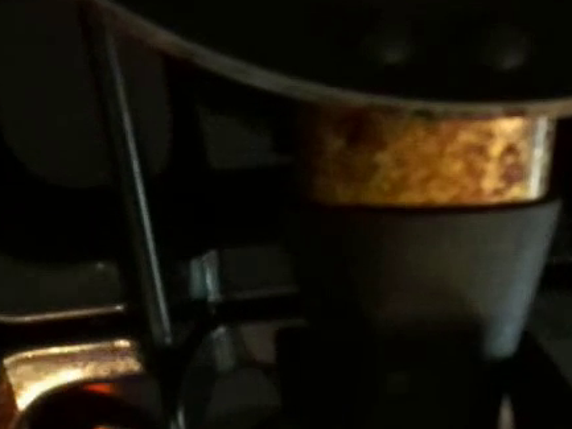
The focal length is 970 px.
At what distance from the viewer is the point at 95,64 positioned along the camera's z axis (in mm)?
184

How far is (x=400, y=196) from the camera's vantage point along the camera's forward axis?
0.134 metres

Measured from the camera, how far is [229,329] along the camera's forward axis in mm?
228

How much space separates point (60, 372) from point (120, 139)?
73 mm

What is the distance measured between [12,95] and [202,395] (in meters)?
0.085

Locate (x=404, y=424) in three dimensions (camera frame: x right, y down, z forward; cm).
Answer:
(1.8, 3.2, 14.5)

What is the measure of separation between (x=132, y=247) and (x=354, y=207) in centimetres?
7.3

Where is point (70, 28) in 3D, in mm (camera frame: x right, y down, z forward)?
(-50, -43, 227)

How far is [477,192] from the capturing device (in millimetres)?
134

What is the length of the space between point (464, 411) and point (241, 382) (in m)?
0.097

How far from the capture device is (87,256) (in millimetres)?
226

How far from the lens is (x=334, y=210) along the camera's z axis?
0.447 feet

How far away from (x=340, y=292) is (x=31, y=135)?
0.122 metres

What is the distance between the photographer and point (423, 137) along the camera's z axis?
13.0cm

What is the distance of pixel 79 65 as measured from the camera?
23.0 cm

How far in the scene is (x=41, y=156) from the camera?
0.237 m

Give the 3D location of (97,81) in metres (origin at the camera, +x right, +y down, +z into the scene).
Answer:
(-0.036, -0.025, 0.185)

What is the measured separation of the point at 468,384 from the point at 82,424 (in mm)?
122
